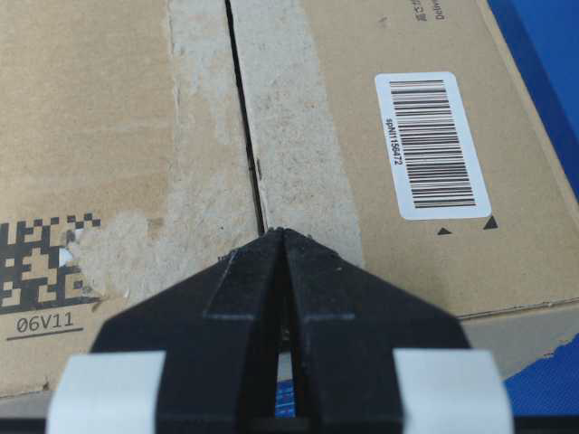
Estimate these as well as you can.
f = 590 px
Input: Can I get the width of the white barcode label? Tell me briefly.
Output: 2.7 centimeters, roughly.
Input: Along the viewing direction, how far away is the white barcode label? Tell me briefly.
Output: Somewhere near 18.0 centimeters.
